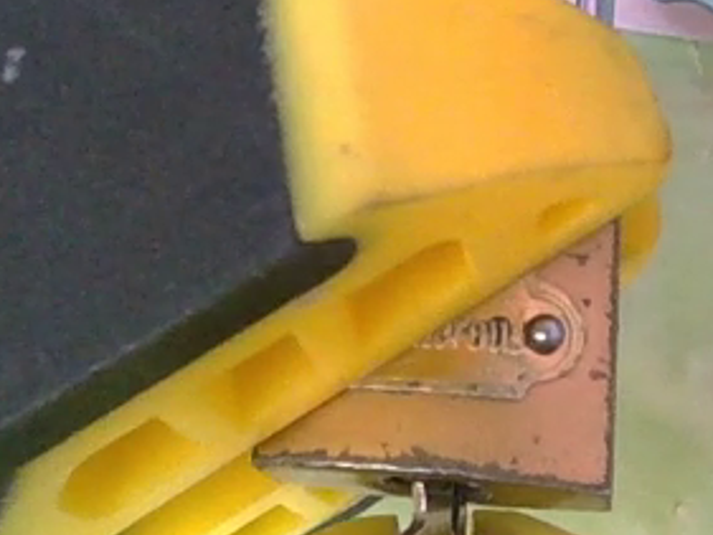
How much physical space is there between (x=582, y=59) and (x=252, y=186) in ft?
0.110

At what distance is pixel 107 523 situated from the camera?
0.075m

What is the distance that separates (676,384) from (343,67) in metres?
0.090

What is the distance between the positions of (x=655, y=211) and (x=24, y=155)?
0.057m

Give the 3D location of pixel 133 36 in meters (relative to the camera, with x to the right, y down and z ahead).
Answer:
(-0.015, -0.016, 0.069)

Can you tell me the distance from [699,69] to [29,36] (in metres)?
0.115

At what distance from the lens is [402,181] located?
0.062 m

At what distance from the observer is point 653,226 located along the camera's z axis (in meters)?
0.094

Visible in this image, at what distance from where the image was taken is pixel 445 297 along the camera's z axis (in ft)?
0.252

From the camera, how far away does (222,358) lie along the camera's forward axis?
0.064 metres

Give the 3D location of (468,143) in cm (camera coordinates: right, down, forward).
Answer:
(0.8, -0.9, 6.7)

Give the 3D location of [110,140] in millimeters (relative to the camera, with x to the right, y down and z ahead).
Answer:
(-16, -8, 65)

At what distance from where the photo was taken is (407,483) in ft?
0.277

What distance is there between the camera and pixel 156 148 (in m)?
0.064

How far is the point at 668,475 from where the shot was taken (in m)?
0.133

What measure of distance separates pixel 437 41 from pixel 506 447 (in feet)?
0.106

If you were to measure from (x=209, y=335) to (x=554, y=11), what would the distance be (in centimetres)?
4.1

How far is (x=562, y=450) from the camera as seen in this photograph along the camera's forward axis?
0.258ft
